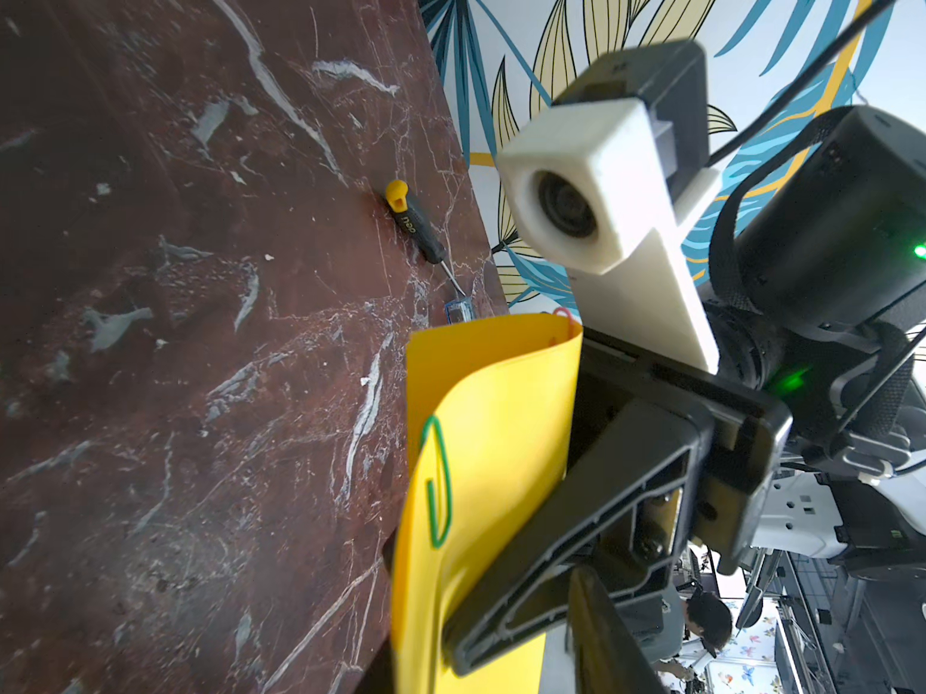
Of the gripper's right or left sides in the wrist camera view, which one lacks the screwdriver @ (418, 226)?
Right.

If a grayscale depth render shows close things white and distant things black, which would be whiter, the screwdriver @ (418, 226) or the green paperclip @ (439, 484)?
The green paperclip.

